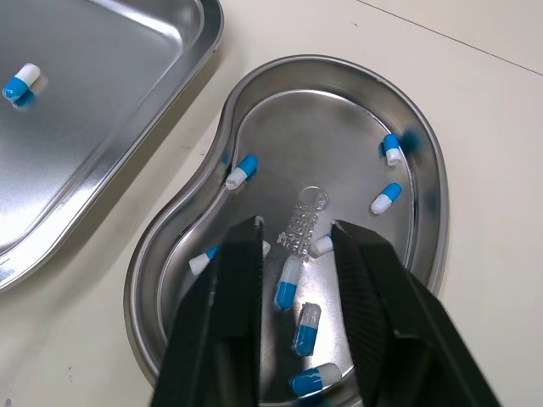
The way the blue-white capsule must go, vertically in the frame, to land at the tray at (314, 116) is up.
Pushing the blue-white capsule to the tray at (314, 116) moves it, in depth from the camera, farther
